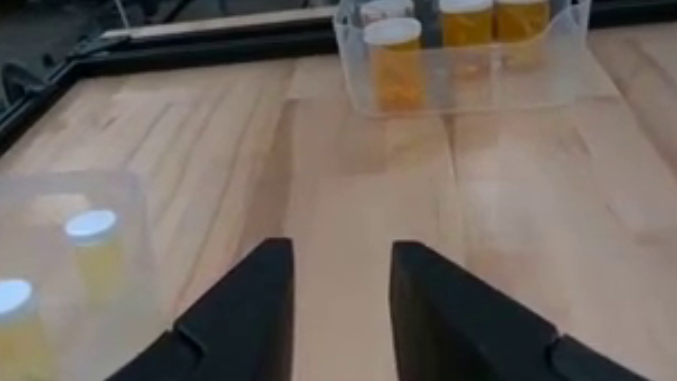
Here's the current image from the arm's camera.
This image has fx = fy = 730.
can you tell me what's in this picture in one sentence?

a robot gripper is over a wooden tabletop with two clear plastic bins, one at the back and one on the left, holding lidded containers of orange and yellow stuff.

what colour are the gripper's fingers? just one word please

black

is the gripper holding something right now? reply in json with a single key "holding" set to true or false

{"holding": false}

Which of the point at (476, 238) and the point at (411, 1) is at the greater distance from the camera?

The point at (411, 1)

